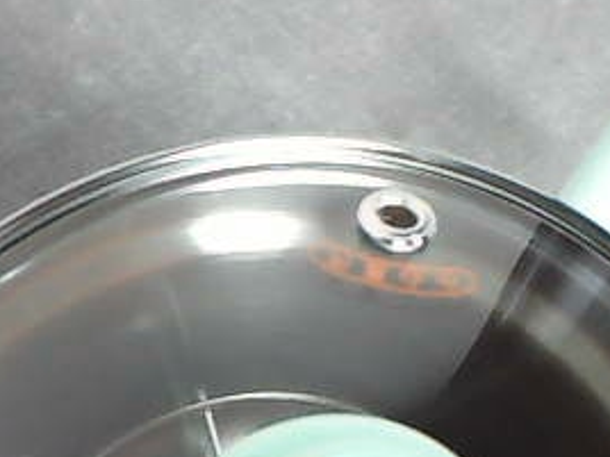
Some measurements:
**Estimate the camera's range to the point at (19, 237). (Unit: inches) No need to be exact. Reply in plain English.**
The point at (19, 237) appears at a camera distance of 7 inches.

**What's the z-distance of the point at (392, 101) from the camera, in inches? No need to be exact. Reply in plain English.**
Relative to the camera, the point at (392, 101) sits at a depth of 15 inches.

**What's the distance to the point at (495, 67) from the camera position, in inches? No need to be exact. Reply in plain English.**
The camera is separated from the point at (495, 67) by 15 inches.

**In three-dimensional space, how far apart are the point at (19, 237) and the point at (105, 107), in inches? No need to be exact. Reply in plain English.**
The point at (19, 237) and the point at (105, 107) sit about 8 inches from each other.

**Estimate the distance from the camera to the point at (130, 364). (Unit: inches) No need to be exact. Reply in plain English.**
The camera sees the point at (130, 364) at a depth of 7 inches.

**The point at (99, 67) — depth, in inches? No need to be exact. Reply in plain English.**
The image puts the point at (99, 67) at a depth of 14 inches.

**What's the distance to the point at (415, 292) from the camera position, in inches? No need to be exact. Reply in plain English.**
In this image, the depth of the point at (415, 292) is roughly 7 inches.

